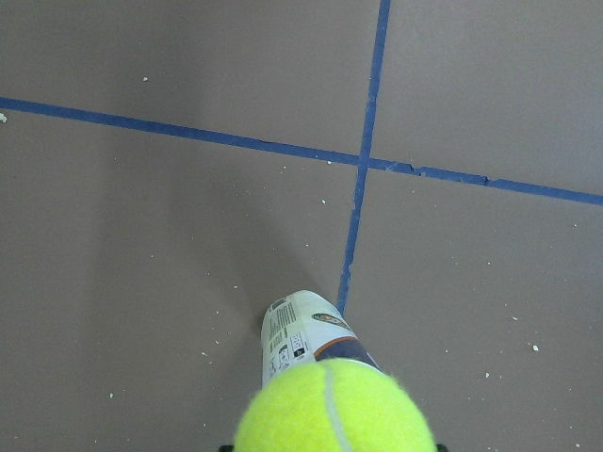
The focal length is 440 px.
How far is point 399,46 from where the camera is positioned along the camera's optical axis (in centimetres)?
42.4

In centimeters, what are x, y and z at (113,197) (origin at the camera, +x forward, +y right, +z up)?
(40.4, -17.4, 2.9)

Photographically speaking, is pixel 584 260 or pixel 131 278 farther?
pixel 584 260

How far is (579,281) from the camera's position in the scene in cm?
45.3

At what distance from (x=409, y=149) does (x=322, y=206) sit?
10.2cm

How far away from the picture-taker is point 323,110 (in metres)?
0.419

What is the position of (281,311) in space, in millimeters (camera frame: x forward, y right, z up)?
(353, -17, -67)

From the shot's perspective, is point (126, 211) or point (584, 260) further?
point (584, 260)

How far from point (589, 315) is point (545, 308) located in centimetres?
5.0

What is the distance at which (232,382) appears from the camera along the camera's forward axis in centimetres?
42.2

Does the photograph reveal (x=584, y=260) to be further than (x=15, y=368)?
Yes

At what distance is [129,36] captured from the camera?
399 millimetres

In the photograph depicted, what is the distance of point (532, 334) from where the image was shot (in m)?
0.450

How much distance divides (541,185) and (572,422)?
0.826 ft

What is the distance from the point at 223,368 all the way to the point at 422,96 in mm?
327

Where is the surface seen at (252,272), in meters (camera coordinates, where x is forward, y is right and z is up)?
(0.419, -0.047, -0.042)

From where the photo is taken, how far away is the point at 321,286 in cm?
42.6

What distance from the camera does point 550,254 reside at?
17.65 inches

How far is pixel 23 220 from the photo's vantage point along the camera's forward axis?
39.7cm

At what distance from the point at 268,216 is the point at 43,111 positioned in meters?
0.223

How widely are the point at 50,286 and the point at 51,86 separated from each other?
0.598 feet
